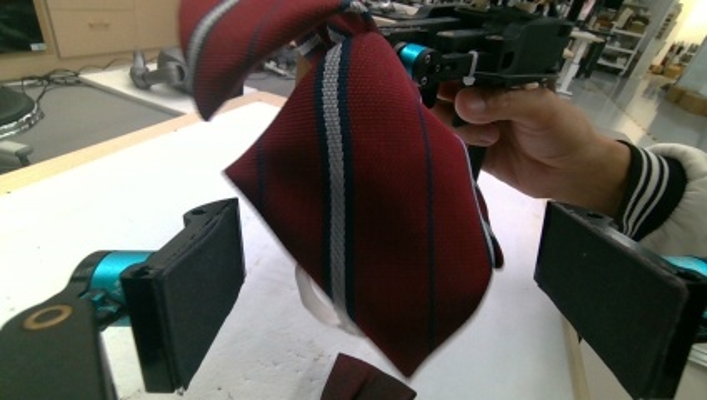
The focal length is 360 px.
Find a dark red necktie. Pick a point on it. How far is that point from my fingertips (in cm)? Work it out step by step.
Where the fingertips would meet: pixel (384, 224), depth ≈ 11.4 cm
Dark red necktie: pixel (352, 175), depth ≈ 10.3 cm
Forward = object depth − fingertip depth = 10.3 − 11.4 = -1.1 cm
Right of the fingertips ≈ -1.0 cm
Down from the fingertips ≈ -1.4 cm
Distance = √(forward² + right² + down²) = √((-1.1)² + (-1.0)² + (-1.4)²) = 2.0 cm
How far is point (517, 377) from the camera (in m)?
0.262
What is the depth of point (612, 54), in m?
4.427
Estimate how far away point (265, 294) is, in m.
0.286
